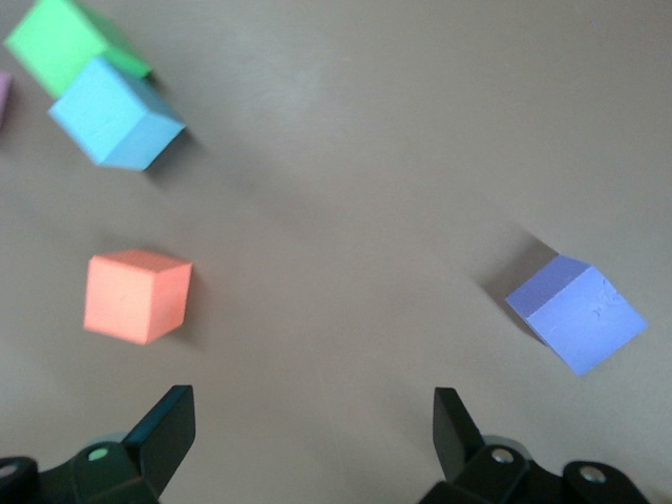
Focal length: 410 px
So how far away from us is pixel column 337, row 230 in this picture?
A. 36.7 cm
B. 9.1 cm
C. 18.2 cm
A
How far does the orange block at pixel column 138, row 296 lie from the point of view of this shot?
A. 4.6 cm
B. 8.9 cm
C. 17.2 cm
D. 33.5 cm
D
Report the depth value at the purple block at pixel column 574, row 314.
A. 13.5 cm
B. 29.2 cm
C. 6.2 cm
B
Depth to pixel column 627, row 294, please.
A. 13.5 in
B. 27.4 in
A
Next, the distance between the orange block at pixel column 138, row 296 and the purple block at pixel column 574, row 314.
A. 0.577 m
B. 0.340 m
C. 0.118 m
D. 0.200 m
B
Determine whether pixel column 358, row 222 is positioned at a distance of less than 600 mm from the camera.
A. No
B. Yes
B
